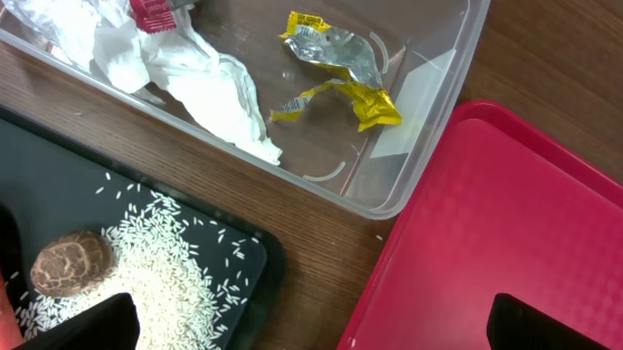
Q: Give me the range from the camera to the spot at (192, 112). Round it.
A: Roughly 26 cm from the viewpoint.
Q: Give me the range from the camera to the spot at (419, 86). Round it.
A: Roughly 27 cm from the viewpoint.
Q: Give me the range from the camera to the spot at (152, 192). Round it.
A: Roughly 28 cm from the viewpoint.
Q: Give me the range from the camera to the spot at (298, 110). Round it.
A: Roughly 28 cm from the viewpoint.
